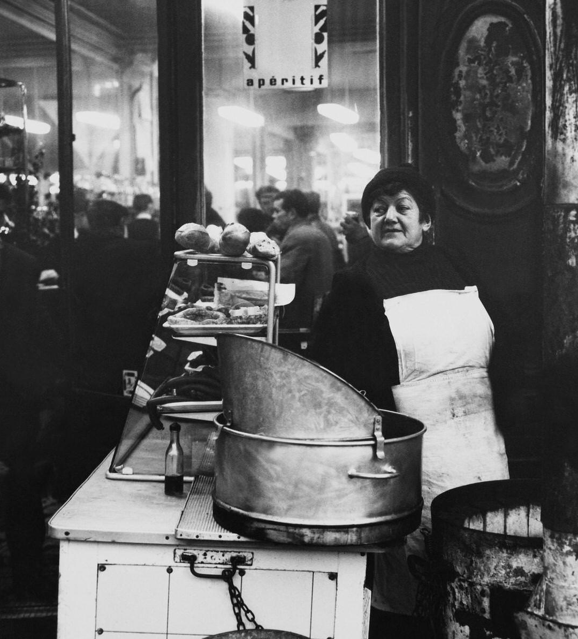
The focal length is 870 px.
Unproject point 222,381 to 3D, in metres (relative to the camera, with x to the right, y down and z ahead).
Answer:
(-0.21, 0.19, 2.68)

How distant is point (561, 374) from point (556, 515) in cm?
40

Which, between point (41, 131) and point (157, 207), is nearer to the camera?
point (157, 207)

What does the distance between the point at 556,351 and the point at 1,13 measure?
8.20 meters

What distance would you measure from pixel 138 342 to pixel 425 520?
2451 millimetres

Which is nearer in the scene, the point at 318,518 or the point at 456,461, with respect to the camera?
the point at 318,518

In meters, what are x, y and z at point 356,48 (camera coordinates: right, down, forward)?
(0.38, -1.53, 4.89)

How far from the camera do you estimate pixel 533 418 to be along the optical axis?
4724mm

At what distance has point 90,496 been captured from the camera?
293 centimetres

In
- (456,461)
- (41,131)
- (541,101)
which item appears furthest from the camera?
(41,131)

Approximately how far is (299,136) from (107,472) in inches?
105

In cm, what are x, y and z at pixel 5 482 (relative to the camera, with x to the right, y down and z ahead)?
(-152, 88, 466)

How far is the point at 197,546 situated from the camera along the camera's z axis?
2640 mm

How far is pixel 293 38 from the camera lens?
4970 millimetres

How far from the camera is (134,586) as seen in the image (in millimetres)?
2662

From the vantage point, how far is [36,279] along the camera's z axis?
5.55 meters

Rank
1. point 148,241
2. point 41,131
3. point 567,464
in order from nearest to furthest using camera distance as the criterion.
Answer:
1. point 567,464
2. point 148,241
3. point 41,131

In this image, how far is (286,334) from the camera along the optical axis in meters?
5.08

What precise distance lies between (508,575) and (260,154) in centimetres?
332

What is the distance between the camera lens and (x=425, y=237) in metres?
4.04

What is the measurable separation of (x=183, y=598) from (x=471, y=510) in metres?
1.15

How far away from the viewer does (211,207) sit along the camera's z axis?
5.21 m
